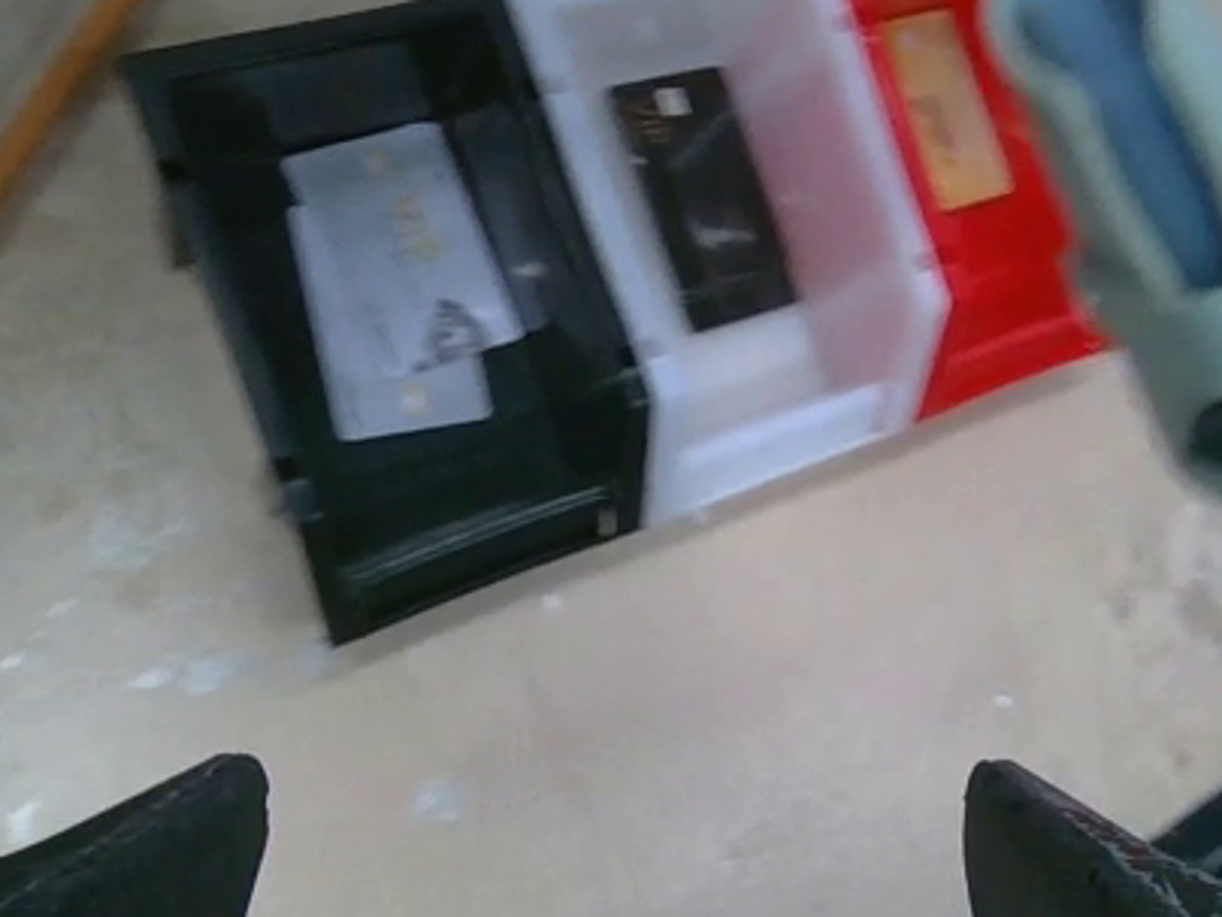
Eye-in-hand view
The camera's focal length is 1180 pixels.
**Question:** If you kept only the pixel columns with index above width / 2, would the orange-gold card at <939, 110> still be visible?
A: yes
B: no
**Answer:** A: yes

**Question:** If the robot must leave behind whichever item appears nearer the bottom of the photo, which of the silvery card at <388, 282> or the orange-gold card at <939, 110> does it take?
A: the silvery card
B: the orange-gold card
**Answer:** B: the orange-gold card

